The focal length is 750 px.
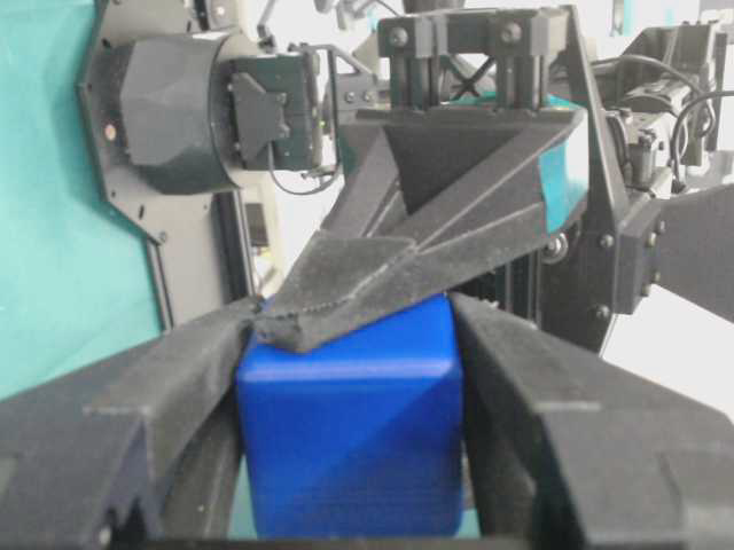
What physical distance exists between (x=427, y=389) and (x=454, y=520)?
2.5cm

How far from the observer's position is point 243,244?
71.1 centimetres

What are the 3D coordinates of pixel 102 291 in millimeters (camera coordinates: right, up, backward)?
(-187, -4, -541)

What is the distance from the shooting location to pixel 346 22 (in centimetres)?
106.0

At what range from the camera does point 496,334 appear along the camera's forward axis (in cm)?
12.4

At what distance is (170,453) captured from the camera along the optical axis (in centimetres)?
10.1

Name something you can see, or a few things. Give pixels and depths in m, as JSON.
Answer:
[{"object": "blue block", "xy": [350, 440], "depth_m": 0.124}]

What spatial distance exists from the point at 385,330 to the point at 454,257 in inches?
1.07

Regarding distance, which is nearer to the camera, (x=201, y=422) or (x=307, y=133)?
(x=201, y=422)

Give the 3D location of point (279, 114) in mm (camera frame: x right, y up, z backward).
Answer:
(-58, 122, -530)

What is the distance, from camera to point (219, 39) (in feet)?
1.722

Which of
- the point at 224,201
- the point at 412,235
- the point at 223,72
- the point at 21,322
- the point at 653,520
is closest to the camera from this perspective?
the point at 653,520

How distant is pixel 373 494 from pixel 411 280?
0.138ft

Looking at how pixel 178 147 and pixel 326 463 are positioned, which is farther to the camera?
pixel 178 147

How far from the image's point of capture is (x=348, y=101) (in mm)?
525

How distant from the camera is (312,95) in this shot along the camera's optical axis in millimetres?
531

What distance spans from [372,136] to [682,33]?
0.431 m

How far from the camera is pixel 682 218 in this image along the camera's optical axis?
0.758ft
